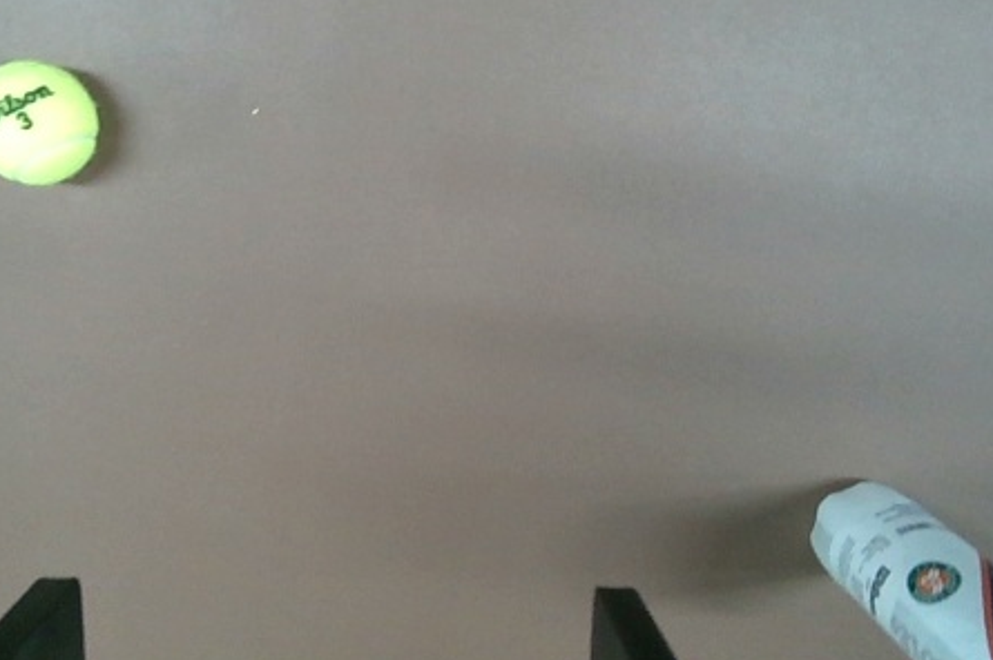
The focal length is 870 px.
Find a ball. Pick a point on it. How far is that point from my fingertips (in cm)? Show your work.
Where the fingertips would meet: pixel (338, 635), depth ~ 16.4 cm
Ball: pixel (32, 119), depth ~ 46.0 cm
Ahead = object depth - fingertip depth = 46.0 - 16.4 = 29.6 cm
Right of the fingertips ~ -18.2 cm
Down from the fingertips ~ -16.3 cm
Straight-line distance = sqrt(ahead**2 + right**2 + down**2) = sqrt(29.6**2 + (-18.2)**2 + (-16.3)**2) = 38.4 cm
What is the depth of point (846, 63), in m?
0.529
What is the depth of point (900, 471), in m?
0.604
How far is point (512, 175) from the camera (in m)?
0.539
